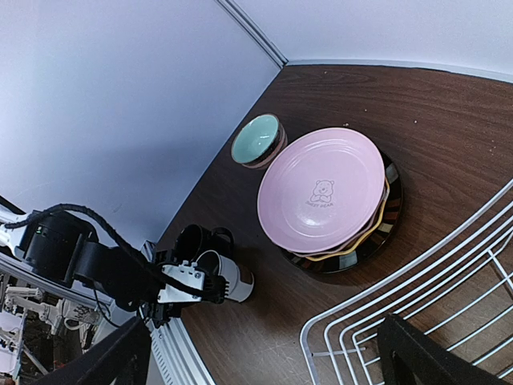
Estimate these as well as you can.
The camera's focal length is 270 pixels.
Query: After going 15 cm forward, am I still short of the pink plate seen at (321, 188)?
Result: Yes.
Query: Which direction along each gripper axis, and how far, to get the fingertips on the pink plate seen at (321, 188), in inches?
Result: Right: 3.4 in, then down: 2.7 in, then forward: 11.8 in.
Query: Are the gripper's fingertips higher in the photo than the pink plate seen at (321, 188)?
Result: No.
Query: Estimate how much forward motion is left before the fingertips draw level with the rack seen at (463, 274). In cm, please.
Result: 12.8 cm.
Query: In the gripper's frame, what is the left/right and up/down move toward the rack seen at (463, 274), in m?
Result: Right: 0.240 m, then down: 0.105 m.
